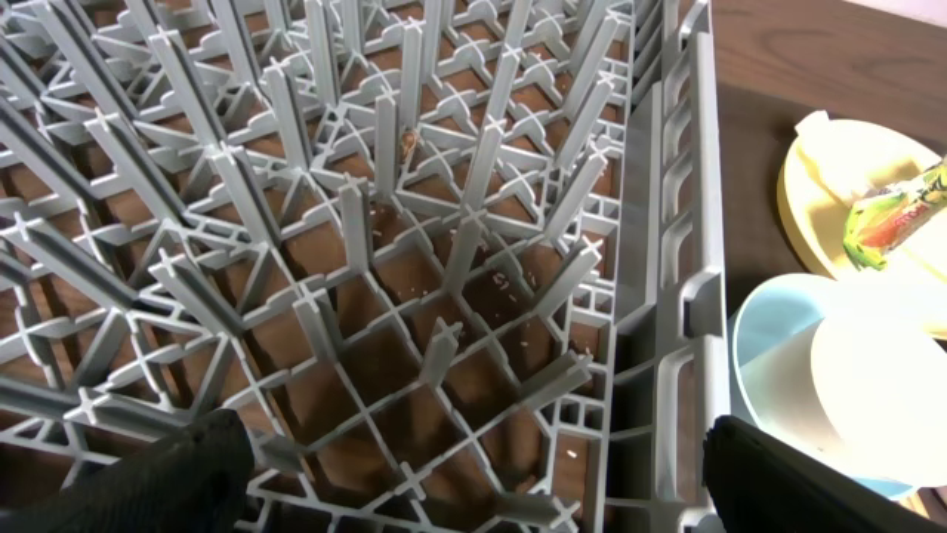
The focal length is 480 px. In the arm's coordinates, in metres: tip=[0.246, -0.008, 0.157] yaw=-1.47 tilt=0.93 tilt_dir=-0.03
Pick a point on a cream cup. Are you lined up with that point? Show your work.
Cream cup: at (873, 376)
Spot straight below the gripper: (415, 476)
Gap right in the picture ≈ 0.186 m
Gap up in the picture ≈ 0.038 m
Picture right, in the arm's axes = (cos(yaw), sin(yaw)) = (cos(-1.47), sin(-1.47)) = (0.101, -0.995)
Picture up, in the arm's axes = (-sin(yaw), cos(yaw)) = (0.995, 0.101)
Move = gap right × picture right + gap up × picture up = 0.186 × (0.101, -0.995) + 0.038 × (0.995, 0.101) = (0.057, -0.181) m
Target = tip + move = (0.246, -0.008) + (0.057, -0.181) = (0.303, -0.189) m
Length of the move = √(0.057² + (-0.181)²) = 0.190 m
Lined up (within 0.02 m)? 0.190 ≥ 0.02, so no
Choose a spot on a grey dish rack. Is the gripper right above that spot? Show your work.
Grey dish rack: at (370, 296)
Spot straight below the gripper: (415, 476)
Gap right in the picture ≈ -0.031 m
Gap up in the picture ≈ 0.094 m
Picture right, in the arm's axes = (cos(yaw), sin(yaw)) = (cos(-1.47), sin(-1.47)) = (0.101, -0.995)
Picture up, in the arm's axes = (-sin(yaw), cos(yaw)) = (0.995, 0.101)
Move = gap right × picture right + gap up × picture up = -0.031 × (0.101, -0.995) + 0.094 × (0.995, 0.101) = (0.090, 0.040) m
Target = tip + move = (0.246, -0.008) + (0.090, 0.040) = (0.336, 0.032) m
Length of the move = √(0.090² + 0.040²) = 0.098 m
Lined up (within 0.02 m)? 0.098 ≥ 0.02, so no
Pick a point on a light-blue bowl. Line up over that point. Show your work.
Light-blue bowl: at (762, 320)
Spot straight below the gripper: (415, 476)
Gap right in the picture ≈ 0.195 m
Gap up in the picture ≈ 0.087 m
Picture right, in the arm's axes = (cos(yaw), sin(yaw)) = (cos(-1.47), sin(-1.47)) = (0.101, -0.995)
Picture up, in the arm's axes = (-sin(yaw), cos(yaw)) = (0.995, 0.101)
Move = gap right × picture right + gap up × picture up = 0.195 × (0.101, -0.995) + 0.087 × (0.995, 0.101) = (0.106, -0.185) m
Target = tip + move = (0.246, -0.008) + (0.106, -0.185) = (0.352, -0.193) m
Length of the move = √(0.106² + (-0.185)²) = 0.213 m
Lined up before the move (within 0.02 m)? 0.213 ≥ 0.02, so no
